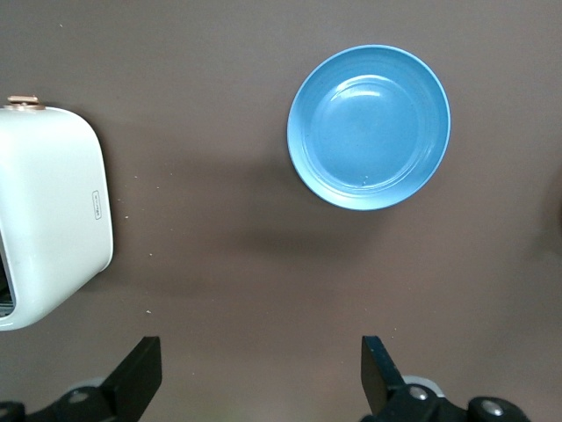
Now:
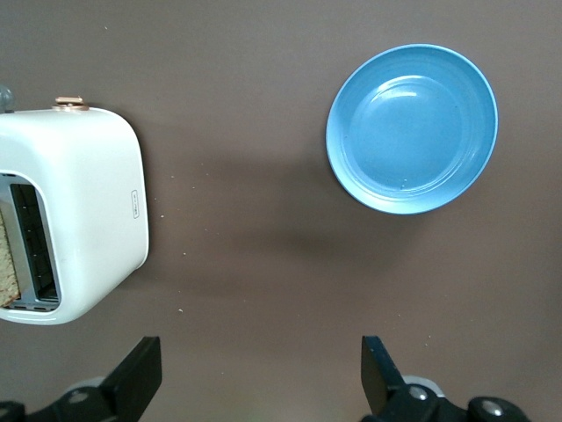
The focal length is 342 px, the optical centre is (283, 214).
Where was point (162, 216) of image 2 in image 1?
[126, 217]
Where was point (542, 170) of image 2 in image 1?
[493, 166]
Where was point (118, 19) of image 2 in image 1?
[73, 17]
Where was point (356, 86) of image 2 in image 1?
[315, 85]
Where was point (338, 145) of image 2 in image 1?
[300, 143]
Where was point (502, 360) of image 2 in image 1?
[464, 349]
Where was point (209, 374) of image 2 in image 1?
[180, 376]
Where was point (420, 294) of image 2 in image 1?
[384, 288]
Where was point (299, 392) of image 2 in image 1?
[270, 389]
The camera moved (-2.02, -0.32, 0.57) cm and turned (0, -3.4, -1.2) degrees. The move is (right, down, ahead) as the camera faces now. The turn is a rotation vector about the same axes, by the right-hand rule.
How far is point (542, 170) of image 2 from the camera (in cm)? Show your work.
In image 1: (493, 166)
Lens distortion: small
Without the rotation = (493, 166) rotated by (0, 3.4, 1.2) degrees = (523, 169)
Disparity in x = 523 - 542 = -19 px
Pixels from centre = 523 - 283 = 240 px
Depth = (focal length * move right - pixels from centre * move ahead) / disparity = (342 * (-2.02) - 240 * 0.57) / (-19) = (-690.84 - 136.8) / (-19) = -827.64 / (-19) = 43.6 cm
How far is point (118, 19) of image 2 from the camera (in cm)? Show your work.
In image 1: (73, 17)
Lens distortion: small
Without the rotation = (73, 17) rotated by (0, 3.4, 1.2) degrees = (104, 20)
Disparity in x = 104 - 118 = -14 px
Pixels from centre = 104 - 283 = -179 px
Depth = (focal length * move right - pixels from centre * move ahead) / disparity = (342 * (-2.02) - (-179) * 0.57) / (-14) = (-690.84 - (-102.03)) / (-14) = -588.81 / (-14) = 42.1 cm
